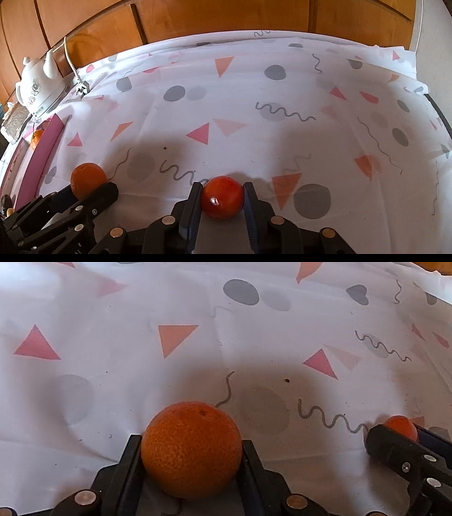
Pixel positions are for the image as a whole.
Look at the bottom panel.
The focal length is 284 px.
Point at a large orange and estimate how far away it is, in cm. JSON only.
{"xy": [191, 456], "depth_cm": 9.2}
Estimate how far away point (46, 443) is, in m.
0.11
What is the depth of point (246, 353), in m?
0.17
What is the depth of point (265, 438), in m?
0.13
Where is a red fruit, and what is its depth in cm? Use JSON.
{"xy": [401, 427], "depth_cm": 12.6}
